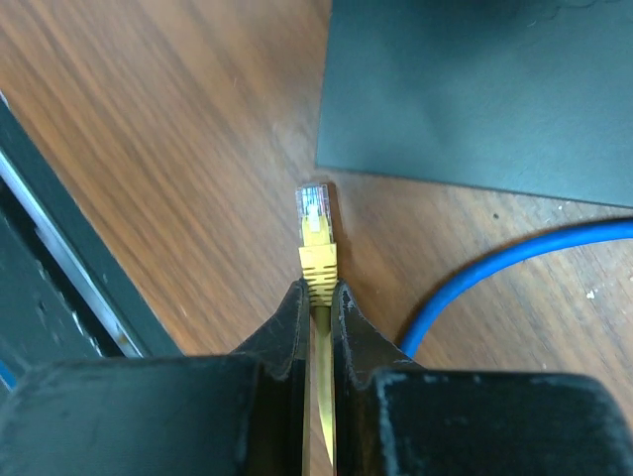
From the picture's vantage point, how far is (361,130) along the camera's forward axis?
0.13 meters

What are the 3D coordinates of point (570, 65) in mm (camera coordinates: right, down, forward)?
(73, -50, 111)

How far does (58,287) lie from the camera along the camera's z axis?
0.19 m

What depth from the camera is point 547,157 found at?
0.387 ft

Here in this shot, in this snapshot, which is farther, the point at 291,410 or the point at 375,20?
the point at 375,20

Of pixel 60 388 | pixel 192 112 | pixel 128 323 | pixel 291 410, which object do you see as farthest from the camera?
pixel 128 323

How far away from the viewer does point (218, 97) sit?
0.488 ft

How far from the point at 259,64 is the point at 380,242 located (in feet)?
0.26

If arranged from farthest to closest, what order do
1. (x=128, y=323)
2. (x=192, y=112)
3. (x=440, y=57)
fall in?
(x=128, y=323) > (x=192, y=112) > (x=440, y=57)

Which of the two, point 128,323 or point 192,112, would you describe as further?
point 128,323

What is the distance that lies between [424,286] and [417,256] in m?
0.01

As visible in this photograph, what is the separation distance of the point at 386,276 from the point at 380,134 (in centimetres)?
5.2

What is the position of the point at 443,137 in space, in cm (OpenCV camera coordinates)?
(4.0, -3.2, 12.3)

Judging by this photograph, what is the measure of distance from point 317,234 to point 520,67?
0.08 meters

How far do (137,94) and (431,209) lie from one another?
12.4 cm

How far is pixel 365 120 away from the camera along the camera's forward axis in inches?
5.06

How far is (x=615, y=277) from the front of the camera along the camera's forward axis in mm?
125

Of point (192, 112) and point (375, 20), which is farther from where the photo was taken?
point (192, 112)

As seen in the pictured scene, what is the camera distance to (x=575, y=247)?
0.415 feet

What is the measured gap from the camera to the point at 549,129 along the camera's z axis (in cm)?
11.6

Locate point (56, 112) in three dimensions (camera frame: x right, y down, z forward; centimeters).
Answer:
(-11.2, -5.4, 16.9)

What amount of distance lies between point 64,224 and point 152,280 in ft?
0.17

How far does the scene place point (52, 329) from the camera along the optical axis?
0.19m
